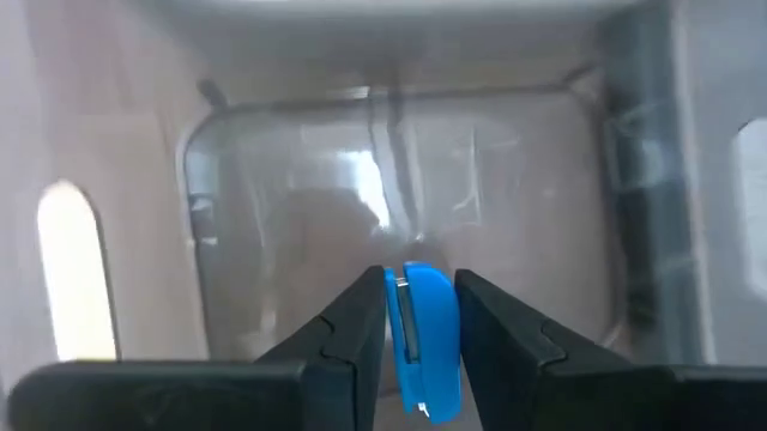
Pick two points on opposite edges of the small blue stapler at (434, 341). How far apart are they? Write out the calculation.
Actual span ≈ 1.6 cm
Edges: (394, 346), (459, 338)
Span in pixels = √((459 - 394)² + (346 - 338)²) = 65 px
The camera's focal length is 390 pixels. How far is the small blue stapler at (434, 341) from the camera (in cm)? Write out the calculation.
Depth = focal length × actual span / span in pixels = 390 × 1.6 / 65 = 9.6 cm
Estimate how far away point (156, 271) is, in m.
0.144
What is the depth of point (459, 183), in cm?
16.5
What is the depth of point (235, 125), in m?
0.148
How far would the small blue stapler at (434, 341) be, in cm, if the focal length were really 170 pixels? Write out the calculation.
Depth = focal length × actual span / span in pixels = 170 × 1.6 / 65 = 4.2 cm
